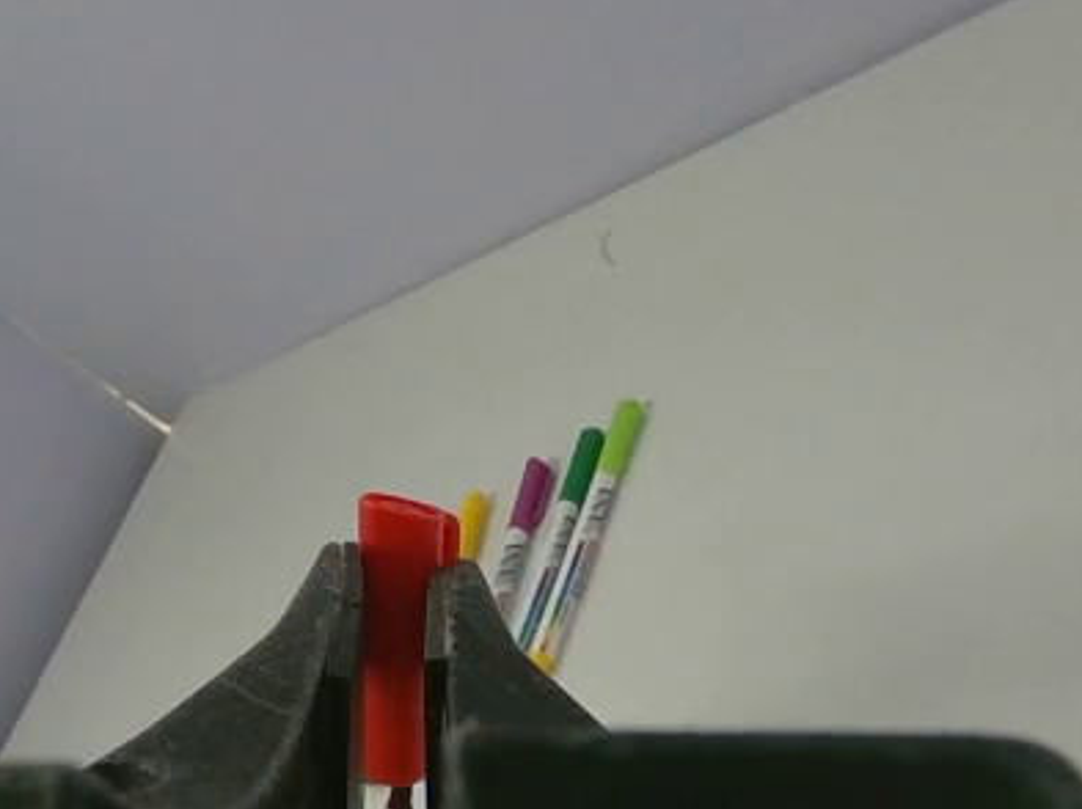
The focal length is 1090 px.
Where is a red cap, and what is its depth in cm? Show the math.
Position in the image: (408, 537)
Opposite edges: (408, 502), (408, 785)
Span in pixels = 785 - 502 = 283 px
Actual span: about 3.9 cm
Depth = focal length * actual span / span in pixels = 1090 * 3.9 / 283 = 15.0 cm
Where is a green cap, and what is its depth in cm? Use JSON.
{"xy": [629, 422], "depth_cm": 50.9}
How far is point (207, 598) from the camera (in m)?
0.708
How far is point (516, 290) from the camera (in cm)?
67.5
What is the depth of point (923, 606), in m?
0.351
